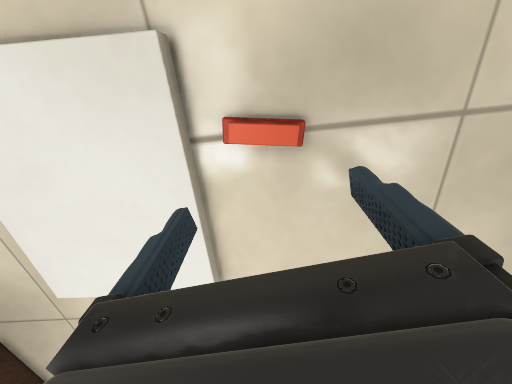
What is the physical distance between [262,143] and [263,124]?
0.027 m

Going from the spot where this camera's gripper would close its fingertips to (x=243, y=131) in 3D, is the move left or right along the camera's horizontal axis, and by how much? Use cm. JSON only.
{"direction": "left", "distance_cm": 2.5}

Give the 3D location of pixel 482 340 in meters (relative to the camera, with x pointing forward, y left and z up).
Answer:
(0.038, -0.039, -0.025)

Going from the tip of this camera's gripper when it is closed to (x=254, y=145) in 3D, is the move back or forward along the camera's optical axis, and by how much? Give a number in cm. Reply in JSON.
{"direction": "forward", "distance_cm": 19.2}

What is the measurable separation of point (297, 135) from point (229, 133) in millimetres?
96

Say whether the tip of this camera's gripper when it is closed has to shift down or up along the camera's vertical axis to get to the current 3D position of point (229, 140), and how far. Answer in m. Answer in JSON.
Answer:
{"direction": "up", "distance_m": 0.080}

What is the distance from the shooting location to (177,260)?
12.8cm

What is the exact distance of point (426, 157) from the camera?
34.7 centimetres

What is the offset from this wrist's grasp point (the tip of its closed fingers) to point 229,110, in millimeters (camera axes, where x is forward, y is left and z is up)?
(169, 46, 125)

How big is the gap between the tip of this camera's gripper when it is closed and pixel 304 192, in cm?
24.1

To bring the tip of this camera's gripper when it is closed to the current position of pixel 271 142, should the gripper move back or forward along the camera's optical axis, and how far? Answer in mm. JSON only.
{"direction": "forward", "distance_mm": 163}

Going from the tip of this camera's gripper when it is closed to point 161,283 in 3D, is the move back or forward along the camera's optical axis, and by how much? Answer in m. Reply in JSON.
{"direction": "back", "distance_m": 0.042}

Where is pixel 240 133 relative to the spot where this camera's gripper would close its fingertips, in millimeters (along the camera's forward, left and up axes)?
(158, 29, 89)

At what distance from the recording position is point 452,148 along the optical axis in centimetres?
33.9

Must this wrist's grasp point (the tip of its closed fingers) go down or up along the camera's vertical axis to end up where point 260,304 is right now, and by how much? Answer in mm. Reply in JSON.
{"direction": "down", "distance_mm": 23}

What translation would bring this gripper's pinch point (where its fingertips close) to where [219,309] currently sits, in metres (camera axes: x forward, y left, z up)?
(-0.094, 0.017, -0.025)

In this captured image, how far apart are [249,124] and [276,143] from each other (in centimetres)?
4.7

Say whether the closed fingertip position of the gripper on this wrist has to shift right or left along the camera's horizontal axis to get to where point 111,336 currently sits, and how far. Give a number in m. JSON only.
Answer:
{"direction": "left", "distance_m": 0.047}

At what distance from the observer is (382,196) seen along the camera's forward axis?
0.342 feet

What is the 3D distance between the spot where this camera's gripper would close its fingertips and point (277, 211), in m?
0.252
